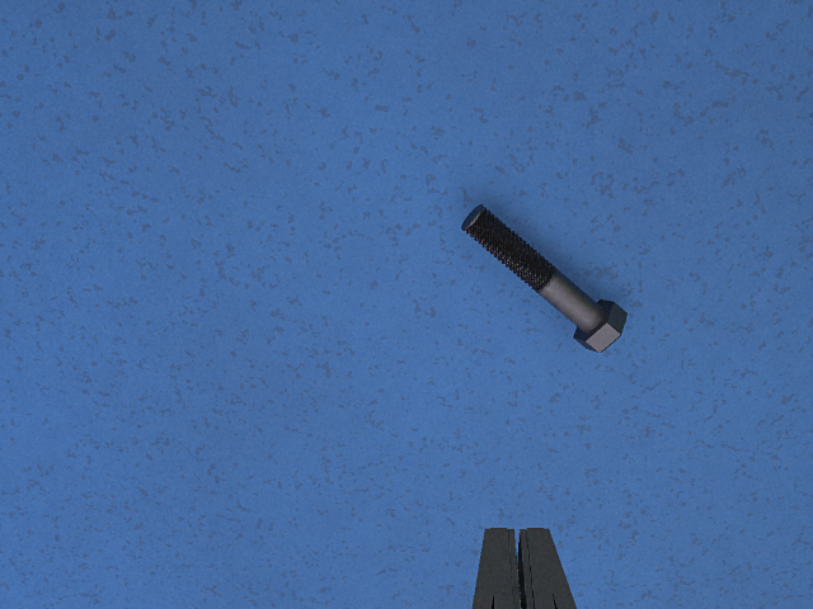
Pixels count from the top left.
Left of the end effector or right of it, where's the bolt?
right
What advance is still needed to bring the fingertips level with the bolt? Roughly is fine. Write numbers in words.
four inches
